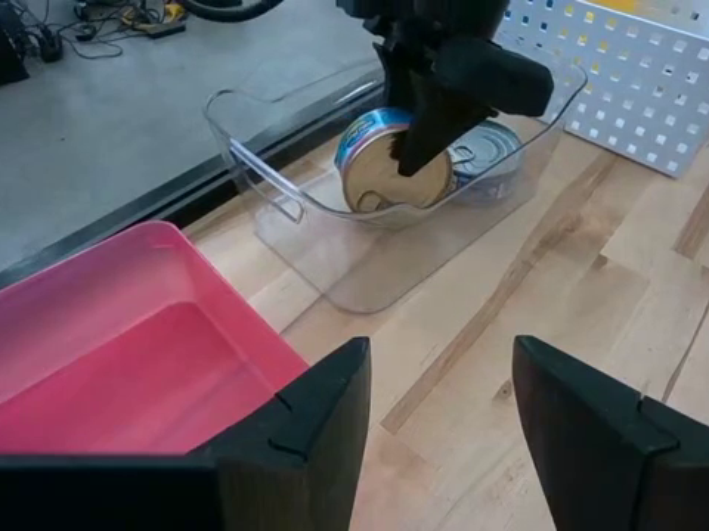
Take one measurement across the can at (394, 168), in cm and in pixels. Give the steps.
True size ≈ 7.0 cm
Endpoints: (389, 107), (397, 203)
Size in pixels = √((397 - 389)² + (203 - 107)²) = 96 px
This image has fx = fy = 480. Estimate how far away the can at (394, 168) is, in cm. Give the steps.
Depth = focal length × true size / size in pixels = 480 × 7.0 / 96 = 35.0 cm
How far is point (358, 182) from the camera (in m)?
0.342
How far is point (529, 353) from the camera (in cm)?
9.5
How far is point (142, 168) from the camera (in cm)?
178.5
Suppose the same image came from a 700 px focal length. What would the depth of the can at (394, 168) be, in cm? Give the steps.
Depth = focal length × true size / size in pixels = 700 × 7.0 / 96 = 51.0 cm
